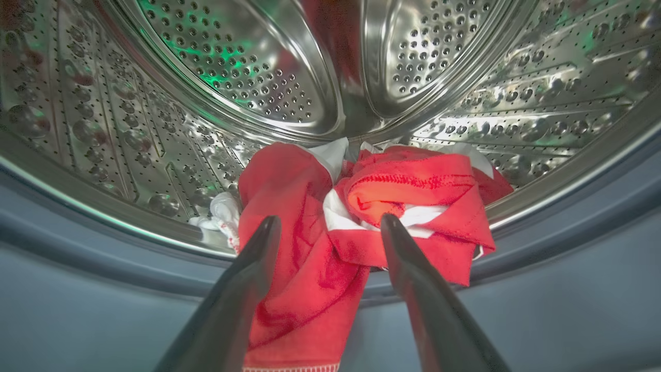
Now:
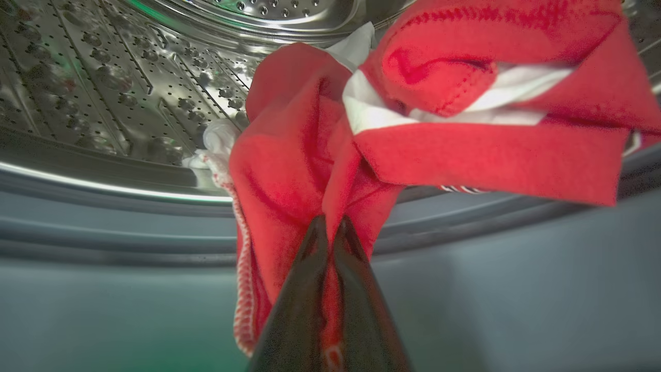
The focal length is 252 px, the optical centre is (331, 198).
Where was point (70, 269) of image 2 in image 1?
[103, 292]
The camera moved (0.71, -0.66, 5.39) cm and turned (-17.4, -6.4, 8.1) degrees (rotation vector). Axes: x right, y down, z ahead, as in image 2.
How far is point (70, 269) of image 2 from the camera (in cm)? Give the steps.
Match in image 1: (103, 292)
Lens distortion: too large to triangulate
Depth ≈ 9.8 cm
